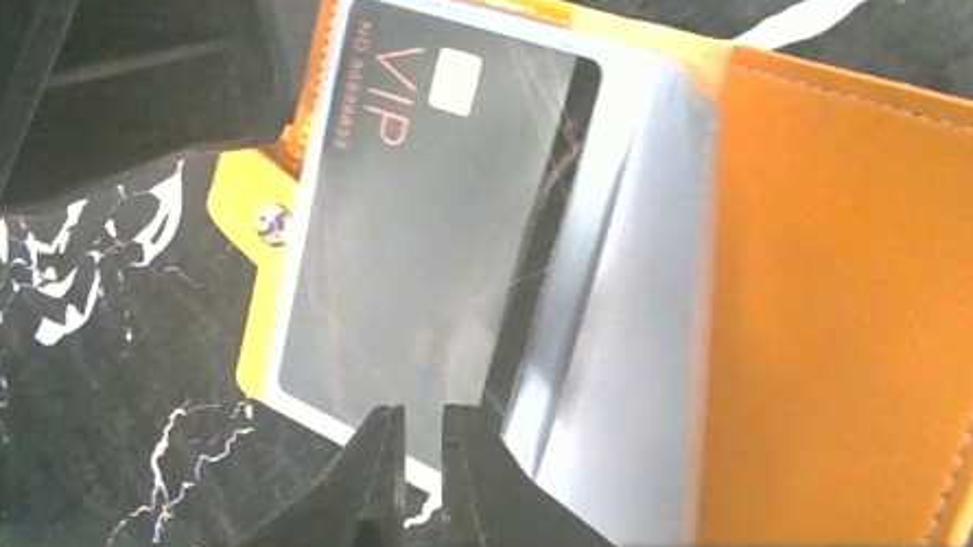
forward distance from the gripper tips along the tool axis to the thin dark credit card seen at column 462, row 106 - 5.9 cm.
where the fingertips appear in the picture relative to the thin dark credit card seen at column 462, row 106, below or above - Below.
